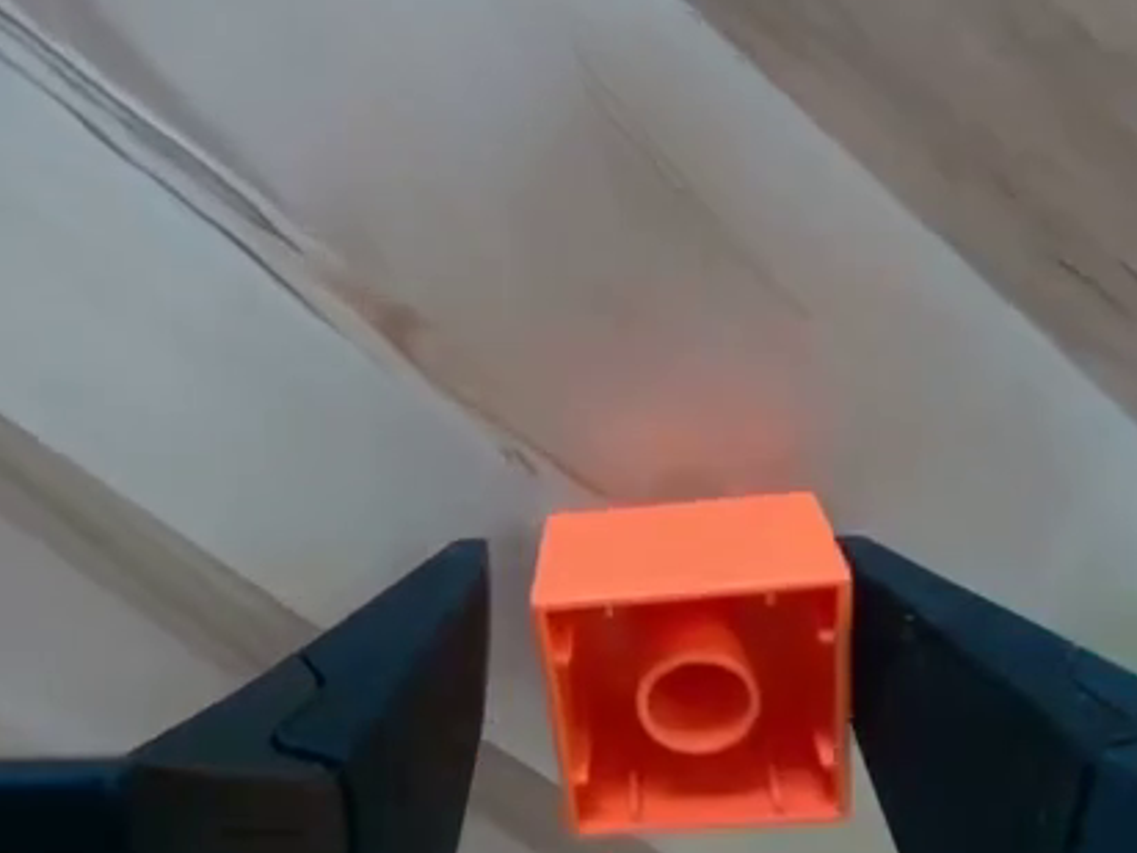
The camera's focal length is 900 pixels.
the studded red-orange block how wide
3.0 centimeters
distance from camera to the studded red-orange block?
8.6 centimeters
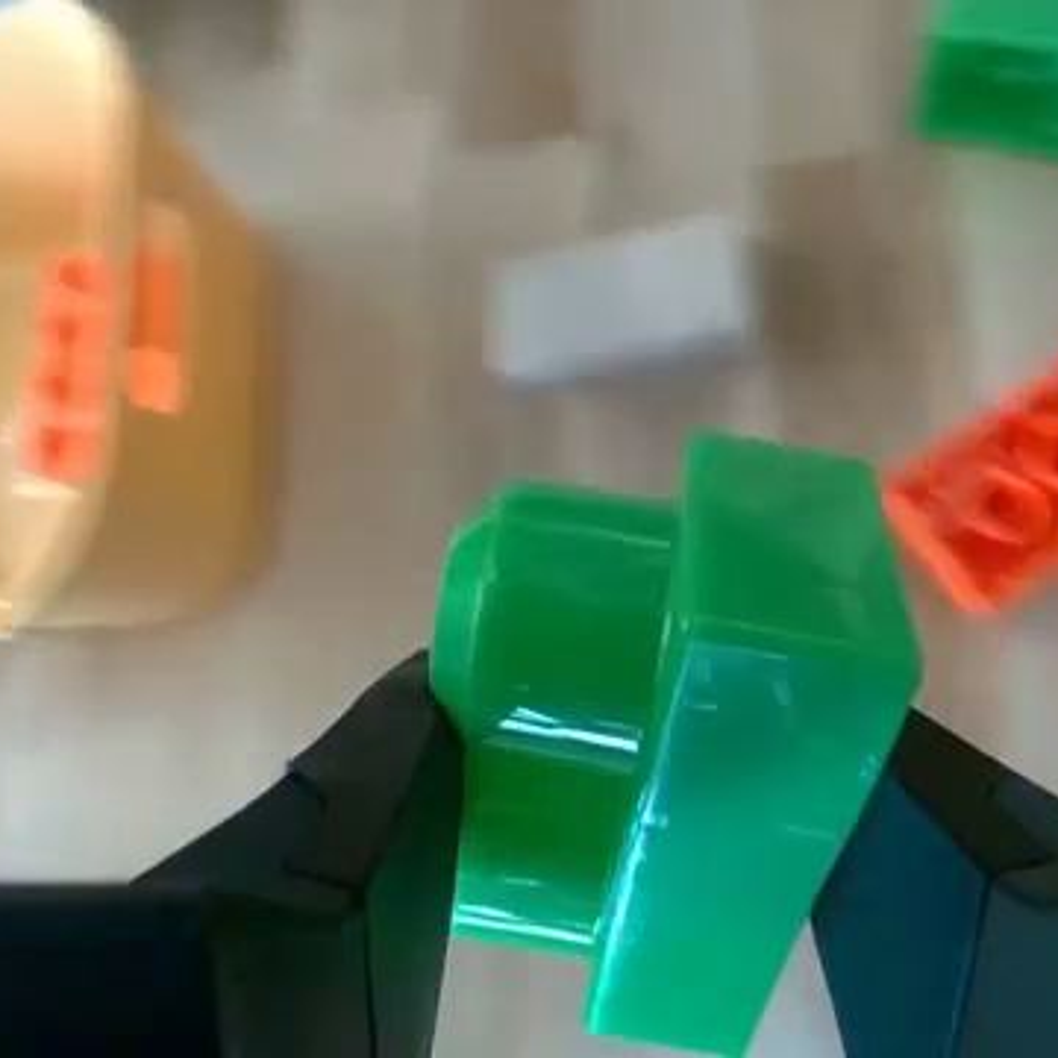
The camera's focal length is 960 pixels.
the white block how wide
3.1 centimeters
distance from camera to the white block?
22.3 centimeters
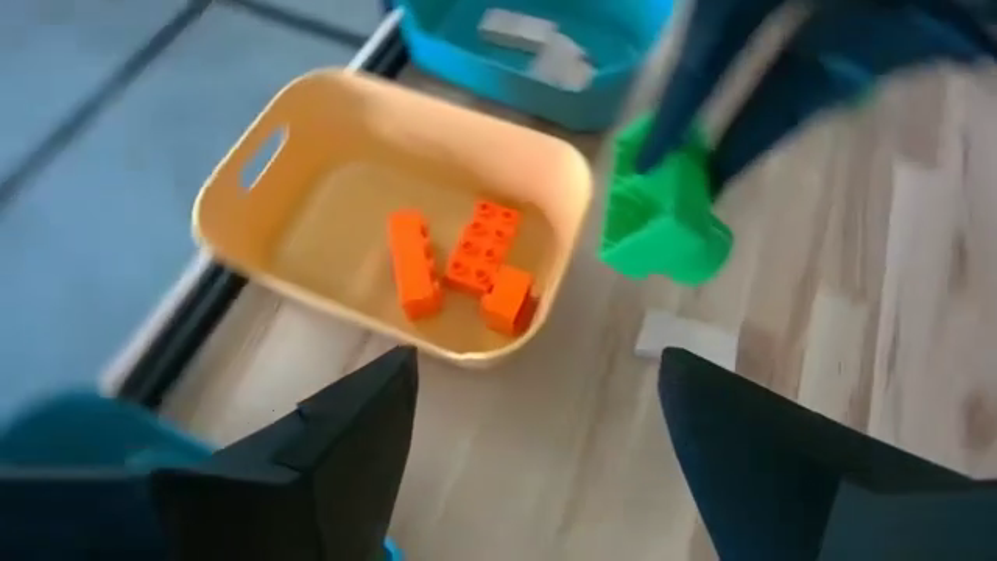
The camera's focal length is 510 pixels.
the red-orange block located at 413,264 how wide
2.6 centimeters
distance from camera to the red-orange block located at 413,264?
31.7 centimeters
